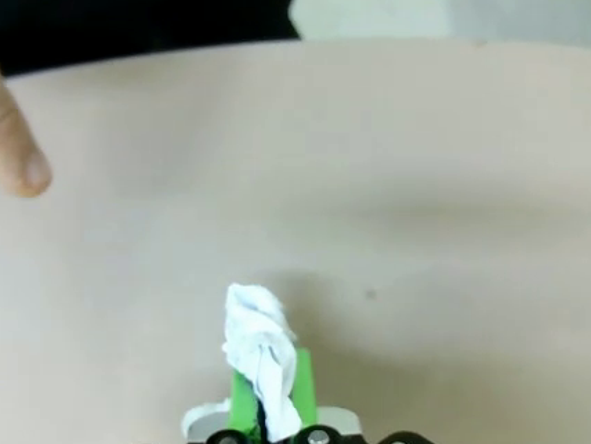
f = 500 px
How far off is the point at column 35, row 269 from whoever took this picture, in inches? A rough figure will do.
Depth: 8in.
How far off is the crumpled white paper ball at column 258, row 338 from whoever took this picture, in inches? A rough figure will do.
Depth: 5in.
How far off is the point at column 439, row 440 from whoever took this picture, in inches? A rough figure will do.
Depth: 6in.
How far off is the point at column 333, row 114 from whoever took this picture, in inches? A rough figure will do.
Depth: 7in.
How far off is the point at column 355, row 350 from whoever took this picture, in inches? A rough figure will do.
Depth: 7in.
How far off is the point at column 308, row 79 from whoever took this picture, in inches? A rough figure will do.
Depth: 7in.
